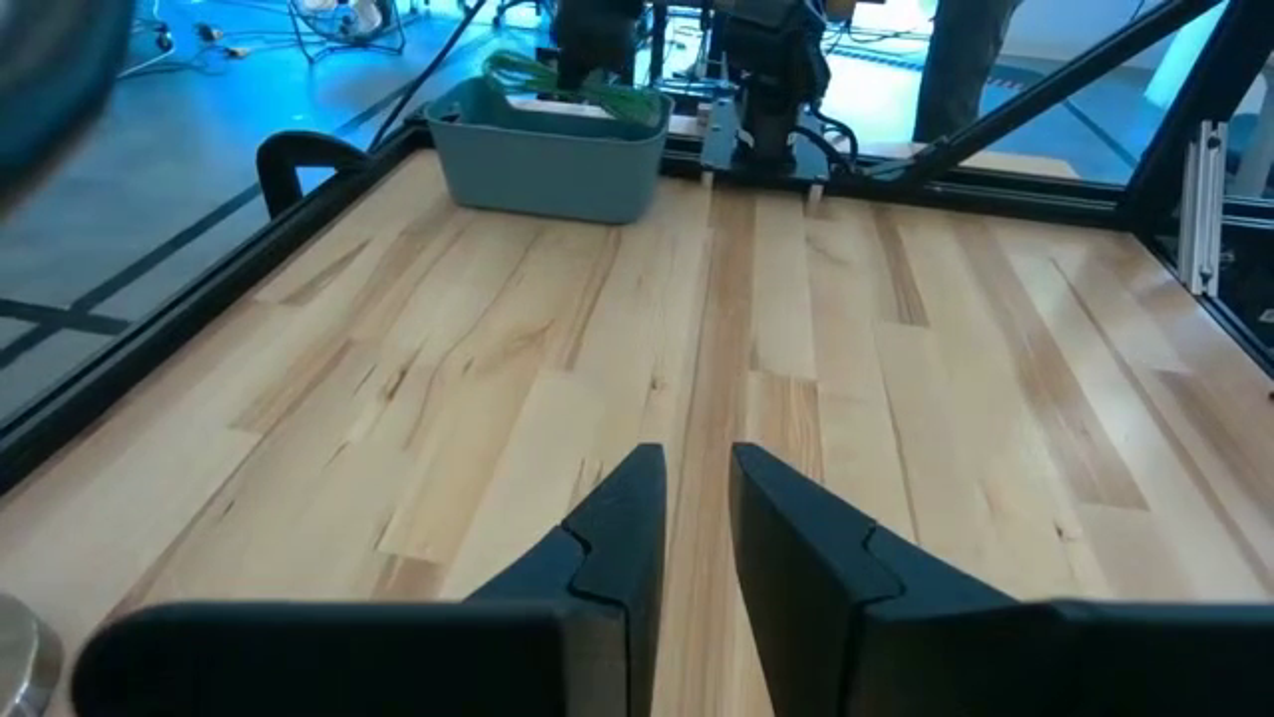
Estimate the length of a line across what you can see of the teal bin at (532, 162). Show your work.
Physical span ≈ 19.3 cm
Opposite edges: (435, 139), (657, 163)
Span in pixels = √((657 - 435)² + (163 - 139)²) = 223 px
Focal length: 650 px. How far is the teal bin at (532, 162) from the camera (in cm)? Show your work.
Distance = focal length × physical span / span in pixels = 650 × 19.3 / 223 = 56.3 cm
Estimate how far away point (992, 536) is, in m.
0.335
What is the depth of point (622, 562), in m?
0.066
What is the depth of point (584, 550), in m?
0.068
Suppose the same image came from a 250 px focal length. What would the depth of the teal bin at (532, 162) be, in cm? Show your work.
Distance = focal length × physical span / span in pixels = 250 × 19.3 / 223 = 21.6 cm
